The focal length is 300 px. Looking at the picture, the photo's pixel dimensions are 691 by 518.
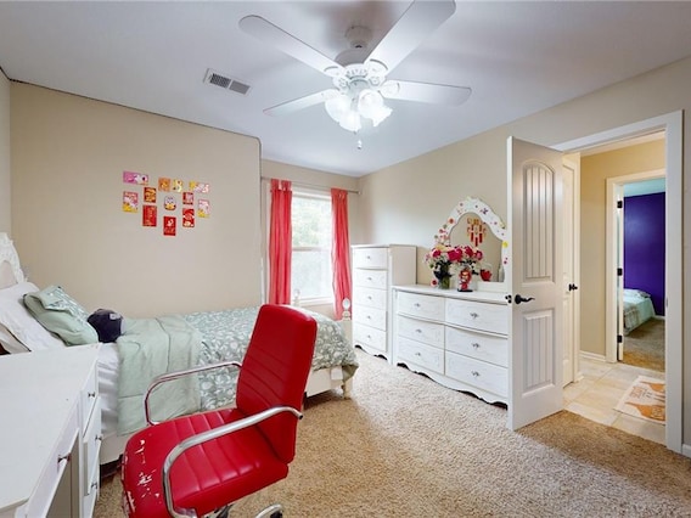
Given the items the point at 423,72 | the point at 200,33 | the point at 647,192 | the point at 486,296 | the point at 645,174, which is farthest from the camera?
the point at 647,192

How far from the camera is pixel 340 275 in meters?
4.47

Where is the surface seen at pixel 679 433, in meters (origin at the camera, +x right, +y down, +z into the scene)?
(2.13, 1.12, 1.95)

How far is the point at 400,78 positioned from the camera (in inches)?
86.1

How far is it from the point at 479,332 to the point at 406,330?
89 centimetres

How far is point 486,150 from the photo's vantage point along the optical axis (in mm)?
3059

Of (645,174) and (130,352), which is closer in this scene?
(130,352)

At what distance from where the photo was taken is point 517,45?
5.96ft

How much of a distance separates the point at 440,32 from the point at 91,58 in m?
2.24

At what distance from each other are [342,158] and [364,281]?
1643mm

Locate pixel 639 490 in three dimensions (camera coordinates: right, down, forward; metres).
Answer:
(1.58, 1.25, 1.64)

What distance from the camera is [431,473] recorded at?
1.75m

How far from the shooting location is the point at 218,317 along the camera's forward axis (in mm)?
2706

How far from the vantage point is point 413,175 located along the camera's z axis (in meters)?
3.92

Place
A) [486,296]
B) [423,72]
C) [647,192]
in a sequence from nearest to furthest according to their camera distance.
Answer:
1. [423,72]
2. [486,296]
3. [647,192]

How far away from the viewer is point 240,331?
7.38 feet

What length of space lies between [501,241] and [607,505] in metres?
2.03

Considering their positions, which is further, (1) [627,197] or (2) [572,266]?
(1) [627,197]

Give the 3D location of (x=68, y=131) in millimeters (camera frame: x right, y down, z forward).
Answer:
(-2279, -1044, 2421)

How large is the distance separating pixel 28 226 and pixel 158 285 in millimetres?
1006

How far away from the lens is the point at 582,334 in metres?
3.70

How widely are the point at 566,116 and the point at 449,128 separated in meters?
0.94

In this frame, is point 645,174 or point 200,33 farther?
point 645,174
